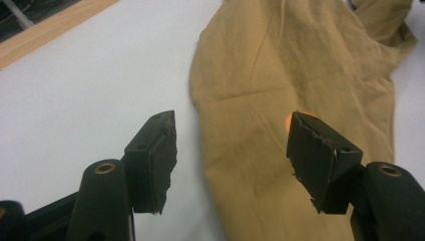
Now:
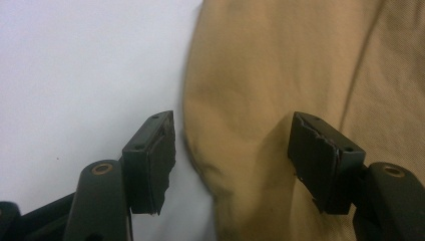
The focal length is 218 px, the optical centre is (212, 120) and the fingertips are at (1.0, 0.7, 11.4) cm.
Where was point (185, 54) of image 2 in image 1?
[192, 59]
